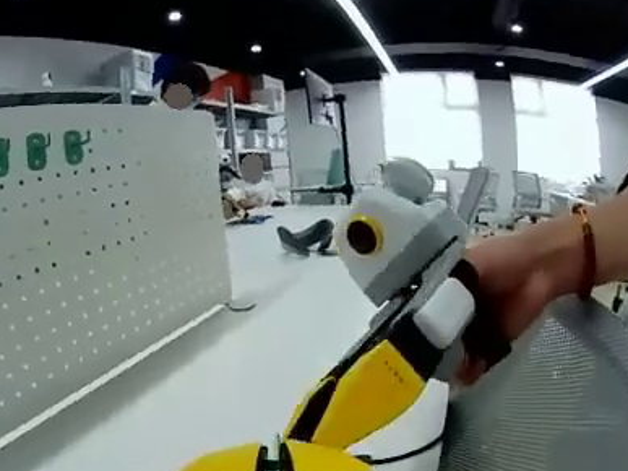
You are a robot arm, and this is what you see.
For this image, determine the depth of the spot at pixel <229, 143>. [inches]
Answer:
I'd estimate 141.0 in.
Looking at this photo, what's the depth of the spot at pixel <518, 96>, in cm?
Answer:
Looks like 467.6 cm.
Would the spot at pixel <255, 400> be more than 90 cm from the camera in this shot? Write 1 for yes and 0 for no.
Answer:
0
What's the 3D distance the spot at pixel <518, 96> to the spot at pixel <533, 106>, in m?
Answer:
I'd say 0.291 m.
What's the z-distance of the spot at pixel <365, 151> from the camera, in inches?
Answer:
Looks like 225.4 in.
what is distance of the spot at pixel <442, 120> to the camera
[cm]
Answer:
It's 535.7 cm away.
